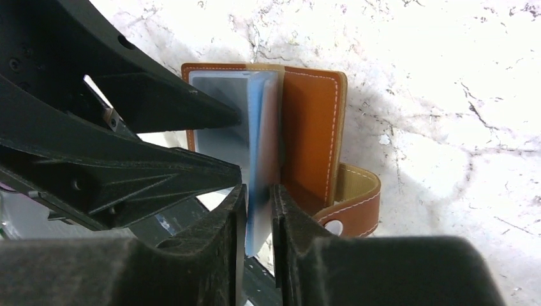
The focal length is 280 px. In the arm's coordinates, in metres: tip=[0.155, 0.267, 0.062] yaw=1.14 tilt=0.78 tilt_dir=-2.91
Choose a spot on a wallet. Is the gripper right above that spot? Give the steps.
Wallet: at (333, 188)
Spot straight below the gripper: (300, 163)
Gap right in the picture ≈ 0.038 m
Gap up in the picture ≈ 0.004 m
Picture right, in the arm's axes = (cos(yaw), sin(yaw)) = (cos(1.14), sin(1.14)) = (0.418, 0.909)
Picture up, in the arm's axes = (-sin(yaw), cos(yaw)) = (-0.909, 0.418)
Move = gap right * picture right + gap up * picture up = 0.038 * (0.418, 0.909) + 0.004 * (-0.909, 0.418) = (0.012, 0.036) m
New position = tip + move = (0.155, 0.267) + (0.012, 0.036) = (0.167, 0.303) m
Distance to move = sqrt(0.012^2 + 0.036^2) = 0.038 m
Lined up (within 0.02 m)? 0.038 >= 0.02, so no
